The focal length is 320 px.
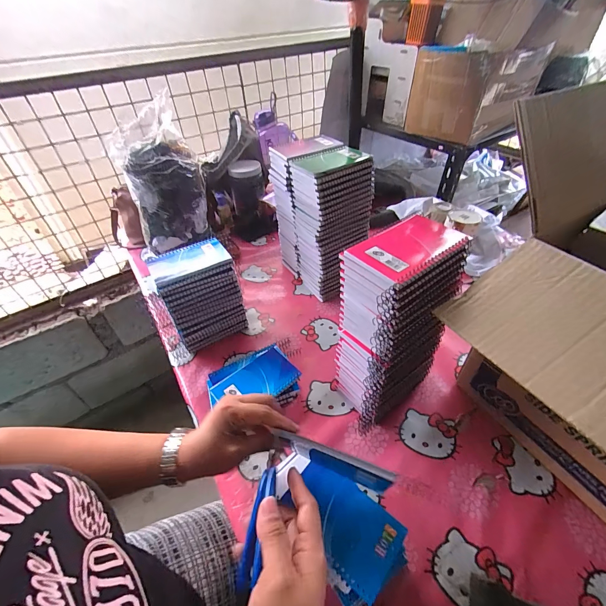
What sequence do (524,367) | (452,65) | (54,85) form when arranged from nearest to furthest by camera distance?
(524,367) → (54,85) → (452,65)

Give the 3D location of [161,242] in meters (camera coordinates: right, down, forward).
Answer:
(-0.356, -0.153, 0.793)

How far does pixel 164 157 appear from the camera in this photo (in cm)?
69.5

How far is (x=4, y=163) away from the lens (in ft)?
2.50

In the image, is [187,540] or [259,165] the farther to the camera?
[259,165]

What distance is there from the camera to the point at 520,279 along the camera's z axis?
32.8 cm

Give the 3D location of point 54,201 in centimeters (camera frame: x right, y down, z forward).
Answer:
(-67.1, -27.4, 85.2)

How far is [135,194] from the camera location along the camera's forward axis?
0.74 m

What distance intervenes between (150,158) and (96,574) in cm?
70.4

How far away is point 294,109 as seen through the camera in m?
1.11

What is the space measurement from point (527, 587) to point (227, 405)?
0.40 meters

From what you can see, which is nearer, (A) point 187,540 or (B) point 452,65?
(A) point 187,540

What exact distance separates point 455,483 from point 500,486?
0.188ft

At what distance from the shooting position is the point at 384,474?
0.999 feet

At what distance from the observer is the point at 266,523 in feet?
0.84

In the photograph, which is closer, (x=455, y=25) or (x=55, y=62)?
(x=455, y=25)

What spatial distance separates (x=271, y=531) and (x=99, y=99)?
100.8 centimetres

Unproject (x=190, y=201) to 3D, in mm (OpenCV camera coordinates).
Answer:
(-264, -238, 741)

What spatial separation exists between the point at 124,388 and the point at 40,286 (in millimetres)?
470

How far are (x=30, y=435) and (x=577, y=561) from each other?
0.64 m

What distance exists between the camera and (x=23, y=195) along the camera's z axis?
816mm

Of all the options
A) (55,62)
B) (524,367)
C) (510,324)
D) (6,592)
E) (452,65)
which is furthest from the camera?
(55,62)

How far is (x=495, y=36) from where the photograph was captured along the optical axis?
2.696 ft
